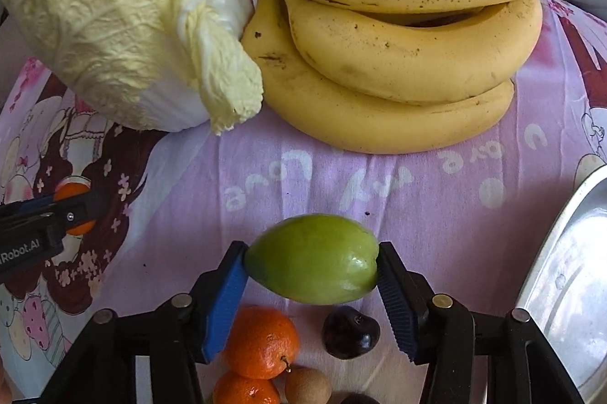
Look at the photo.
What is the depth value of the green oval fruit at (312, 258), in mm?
around 96 millimetres

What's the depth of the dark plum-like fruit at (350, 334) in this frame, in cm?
around 12 centimetres

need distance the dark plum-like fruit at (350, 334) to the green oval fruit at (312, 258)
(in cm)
around 6 centimetres

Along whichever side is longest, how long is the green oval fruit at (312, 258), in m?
around 0.05 metres

